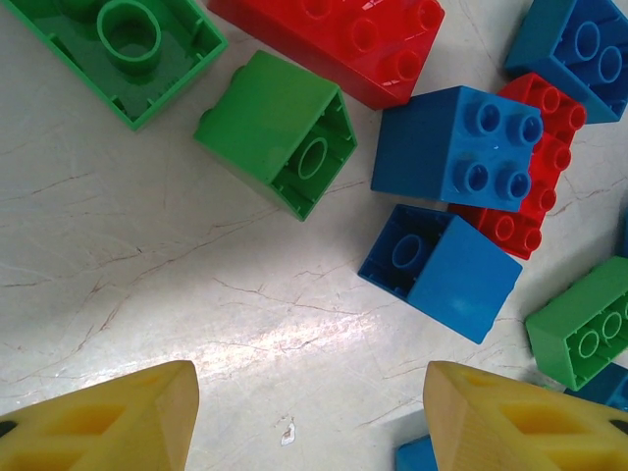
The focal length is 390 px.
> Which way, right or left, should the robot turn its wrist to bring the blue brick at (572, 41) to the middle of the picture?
Right.
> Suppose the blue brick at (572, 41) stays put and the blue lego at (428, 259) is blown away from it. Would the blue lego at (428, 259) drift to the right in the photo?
No.
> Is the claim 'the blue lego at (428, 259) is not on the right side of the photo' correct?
No.
